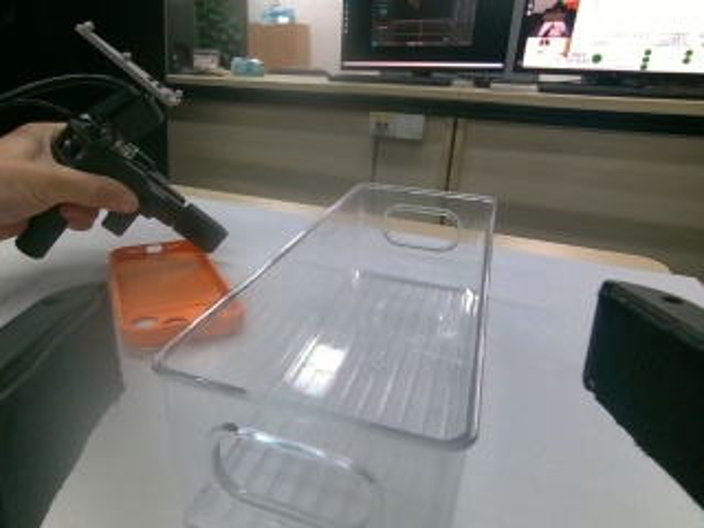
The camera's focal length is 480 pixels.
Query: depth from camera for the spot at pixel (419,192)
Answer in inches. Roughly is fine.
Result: 14 inches
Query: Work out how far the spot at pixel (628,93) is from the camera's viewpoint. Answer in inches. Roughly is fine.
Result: 57 inches
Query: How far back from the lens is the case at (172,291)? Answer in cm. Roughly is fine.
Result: 34 centimetres
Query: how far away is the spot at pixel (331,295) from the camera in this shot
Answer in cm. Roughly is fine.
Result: 33 centimetres
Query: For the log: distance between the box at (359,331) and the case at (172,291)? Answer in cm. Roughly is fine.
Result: 14 centimetres
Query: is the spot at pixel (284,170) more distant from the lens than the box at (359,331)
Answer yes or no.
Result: yes
